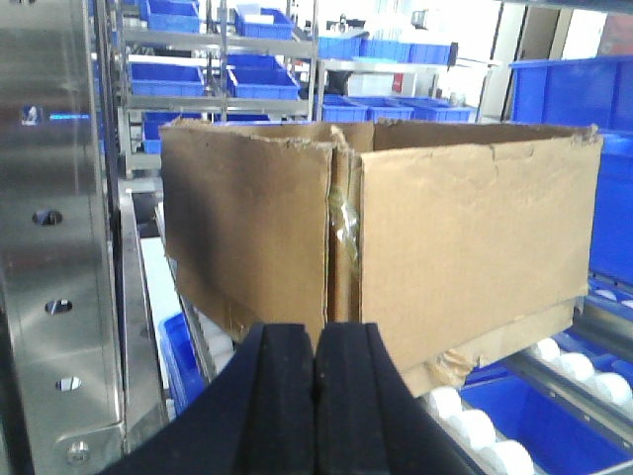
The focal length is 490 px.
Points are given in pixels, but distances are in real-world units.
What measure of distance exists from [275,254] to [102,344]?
12.9cm

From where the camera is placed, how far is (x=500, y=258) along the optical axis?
396 mm

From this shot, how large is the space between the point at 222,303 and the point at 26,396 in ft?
0.62

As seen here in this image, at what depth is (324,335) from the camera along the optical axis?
3.94 inches

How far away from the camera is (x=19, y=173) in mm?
226

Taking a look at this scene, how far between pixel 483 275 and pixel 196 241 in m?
0.26

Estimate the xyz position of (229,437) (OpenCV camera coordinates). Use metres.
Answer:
(-0.011, 0.032, 0.070)

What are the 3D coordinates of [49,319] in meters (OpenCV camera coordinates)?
(-0.135, 0.054, 0.259)

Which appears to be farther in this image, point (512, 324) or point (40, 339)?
point (512, 324)

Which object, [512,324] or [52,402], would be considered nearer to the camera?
[52,402]

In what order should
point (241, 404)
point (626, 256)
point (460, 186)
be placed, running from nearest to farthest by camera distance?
point (241, 404)
point (460, 186)
point (626, 256)

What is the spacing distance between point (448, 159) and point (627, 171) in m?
0.43

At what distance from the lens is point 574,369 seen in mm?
448

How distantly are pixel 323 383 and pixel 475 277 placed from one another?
32.3 centimetres

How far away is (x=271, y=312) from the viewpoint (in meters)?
0.37

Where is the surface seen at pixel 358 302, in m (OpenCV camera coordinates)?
(0.035, 0.056, 0.314)

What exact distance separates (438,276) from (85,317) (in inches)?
9.23

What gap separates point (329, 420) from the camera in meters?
0.08

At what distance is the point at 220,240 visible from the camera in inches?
16.86

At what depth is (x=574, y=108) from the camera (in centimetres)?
93.1

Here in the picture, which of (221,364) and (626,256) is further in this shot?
(626,256)

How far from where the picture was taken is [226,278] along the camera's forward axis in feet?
1.40

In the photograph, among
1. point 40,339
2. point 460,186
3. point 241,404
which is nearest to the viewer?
point 241,404
